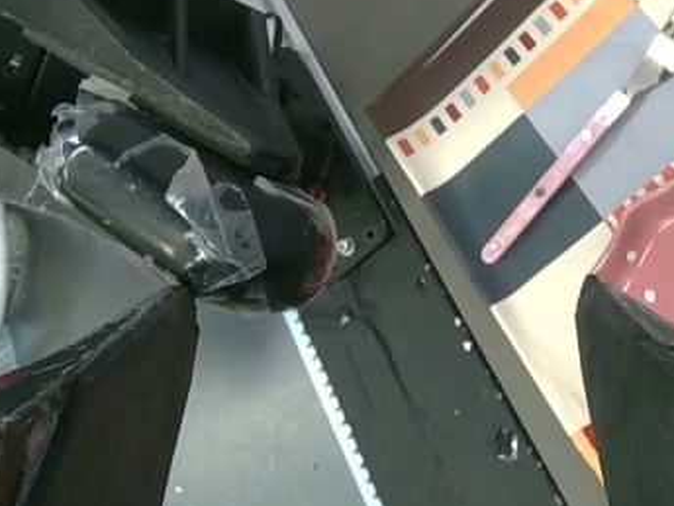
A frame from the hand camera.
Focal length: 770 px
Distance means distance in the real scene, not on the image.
- Compute the norm of the vector from the point at (x=637, y=285) to the point at (x=475, y=124). Reply in plain English.
- The segment joining the point at (x=637, y=285) and the point at (x=475, y=124) has a length of 15.9cm.
- Which is the more faraway one, the point at (x=185, y=236) or the point at (x=565, y=322)? Reply in plain English.
- Of the point at (x=185, y=236) and the point at (x=565, y=322), the one farther from the camera is the point at (x=565, y=322).
- Could you estimate how far the point at (x=475, y=124) is from the camera? Reply in plain English.
- The photo places the point at (x=475, y=124) at a depth of 51.7cm.
- Between the point at (x=185, y=236) and the point at (x=643, y=332), what's the distance? Reply in plain English.
- The straight-line distance between the point at (x=185, y=236) and the point at (x=643, y=332) is 8.4cm.
- Is distance camera to the point at (x=643, y=332) smaller than 8cm? (yes/no)
- No
- Find the depth of the point at (x=553, y=30). Reply in plain English.
- The depth of the point at (x=553, y=30) is 48.5cm.
- Judging from the image, how far is the point at (x=624, y=214) from the point at (x=553, y=30)? Reply in plain English.
- The Euclidean distance from the point at (x=624, y=214) to the point at (x=553, y=30) measures 14.1cm.
